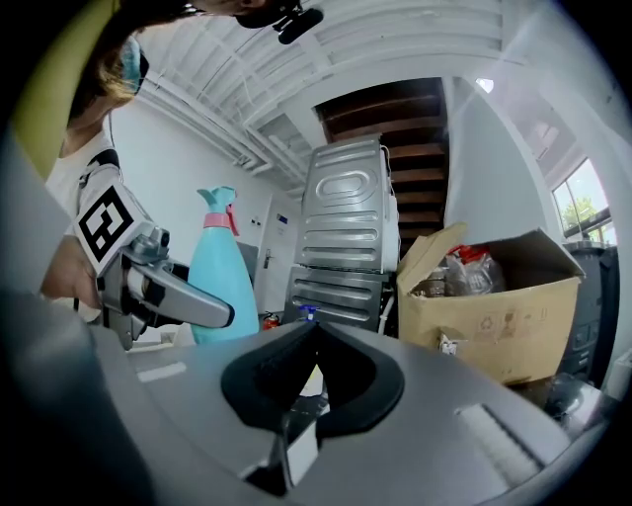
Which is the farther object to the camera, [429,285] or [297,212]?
[297,212]

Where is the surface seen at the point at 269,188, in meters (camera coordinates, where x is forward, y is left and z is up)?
(2.384, 0.829, 1.075)

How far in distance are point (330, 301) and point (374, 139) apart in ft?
3.10

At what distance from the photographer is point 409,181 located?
1.38m

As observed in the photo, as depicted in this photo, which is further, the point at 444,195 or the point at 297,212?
the point at 297,212

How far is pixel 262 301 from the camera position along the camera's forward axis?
235.5 centimetres

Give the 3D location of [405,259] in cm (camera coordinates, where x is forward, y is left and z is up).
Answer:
(73.7, -47.9, -4.8)

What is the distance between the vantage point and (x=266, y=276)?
242.1 centimetres

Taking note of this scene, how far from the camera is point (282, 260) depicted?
2.73 metres

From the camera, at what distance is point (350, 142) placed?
2.629 feet

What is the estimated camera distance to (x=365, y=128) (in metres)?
1.24

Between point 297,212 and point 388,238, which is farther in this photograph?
point 297,212

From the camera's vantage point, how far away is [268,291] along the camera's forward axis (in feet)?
8.05

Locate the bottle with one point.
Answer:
(219,267)

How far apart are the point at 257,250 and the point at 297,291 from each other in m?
1.49

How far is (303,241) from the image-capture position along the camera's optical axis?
2.691 ft

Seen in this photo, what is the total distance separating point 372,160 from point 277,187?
2.19m

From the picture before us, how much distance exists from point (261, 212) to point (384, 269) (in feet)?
7.10
